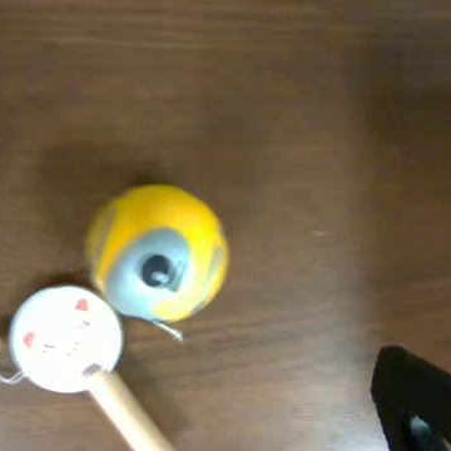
Question: Which way to the wooden handle from the tool tip, left or right?
Answer: left

Question: wrist view, how much up or down to line the jaws with the wooden handle? (Unit: cm)
Answer: 8.2 down

Question: Is the gripper going to be short of the wooden handle even after moving 13 centimeters in the direction it points? True or false?
Answer: false

